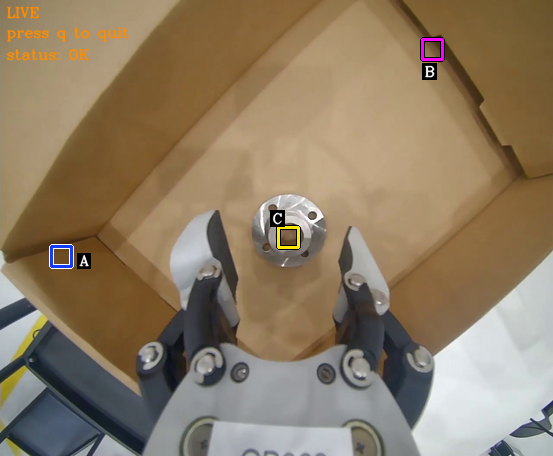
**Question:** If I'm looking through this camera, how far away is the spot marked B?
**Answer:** ~138 millimetres

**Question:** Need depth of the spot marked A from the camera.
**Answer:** ~121 millimetres

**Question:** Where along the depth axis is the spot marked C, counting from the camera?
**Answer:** ~164 millimetres

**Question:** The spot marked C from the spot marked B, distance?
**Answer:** ~176 millimetres

